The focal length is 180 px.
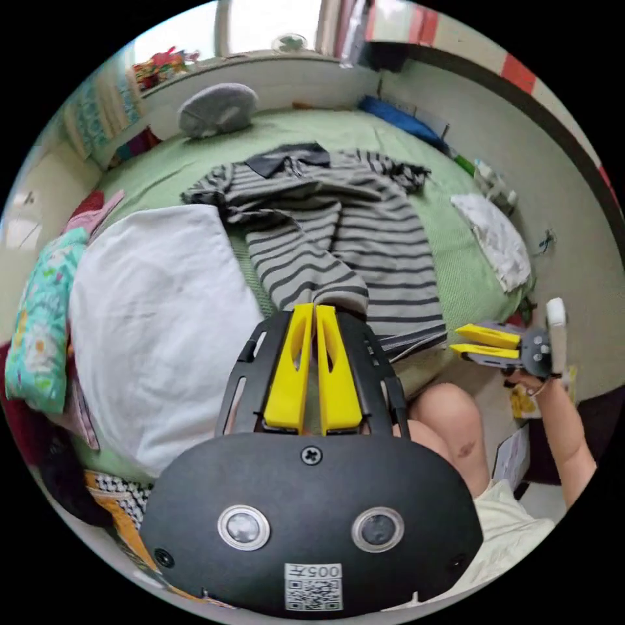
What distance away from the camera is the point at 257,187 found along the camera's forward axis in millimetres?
408

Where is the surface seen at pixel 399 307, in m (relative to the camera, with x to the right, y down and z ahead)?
(0.160, -0.020, 0.329)

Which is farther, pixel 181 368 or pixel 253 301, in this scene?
pixel 253 301

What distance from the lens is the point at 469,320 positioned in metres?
0.34

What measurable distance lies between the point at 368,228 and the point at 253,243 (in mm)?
253

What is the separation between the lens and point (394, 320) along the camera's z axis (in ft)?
1.05

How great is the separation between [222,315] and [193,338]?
48 mm

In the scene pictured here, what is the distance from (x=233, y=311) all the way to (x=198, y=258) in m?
0.11

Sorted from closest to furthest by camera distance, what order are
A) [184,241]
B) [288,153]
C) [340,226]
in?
[184,241] < [340,226] < [288,153]

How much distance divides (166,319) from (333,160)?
25.68 inches

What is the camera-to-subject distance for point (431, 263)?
35.9 centimetres

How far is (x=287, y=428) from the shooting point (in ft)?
0.21

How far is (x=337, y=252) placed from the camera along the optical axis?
1.165 feet

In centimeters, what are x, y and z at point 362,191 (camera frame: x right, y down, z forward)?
(12.3, -32.3, 39.8)

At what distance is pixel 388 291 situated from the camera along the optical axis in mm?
338

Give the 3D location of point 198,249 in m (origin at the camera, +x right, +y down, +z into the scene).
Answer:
(-0.185, -0.109, 0.246)

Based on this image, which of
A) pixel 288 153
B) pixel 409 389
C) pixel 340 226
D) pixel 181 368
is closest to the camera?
pixel 181 368

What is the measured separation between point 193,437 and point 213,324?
0.15m

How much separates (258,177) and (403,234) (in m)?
0.43

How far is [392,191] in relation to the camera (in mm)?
409

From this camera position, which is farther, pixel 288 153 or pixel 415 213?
pixel 288 153

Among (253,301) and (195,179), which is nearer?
(253,301)

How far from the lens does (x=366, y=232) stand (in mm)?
374
